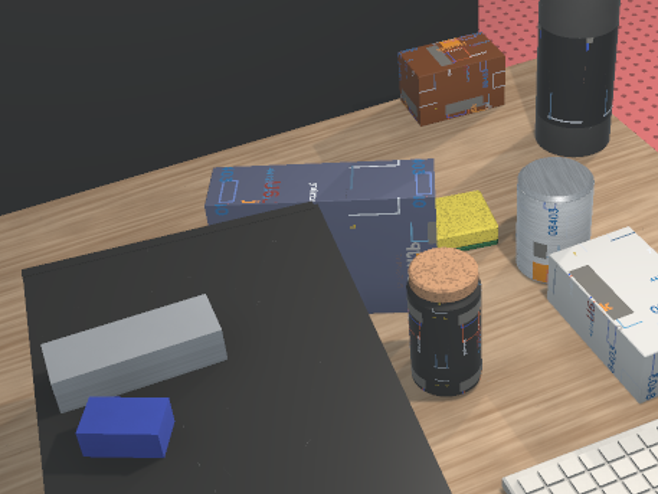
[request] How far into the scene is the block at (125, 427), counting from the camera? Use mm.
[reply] Maybe 729mm.
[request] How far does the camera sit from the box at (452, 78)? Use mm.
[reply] Looks like 1341mm.
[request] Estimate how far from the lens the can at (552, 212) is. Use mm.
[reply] I'd estimate 1065mm.
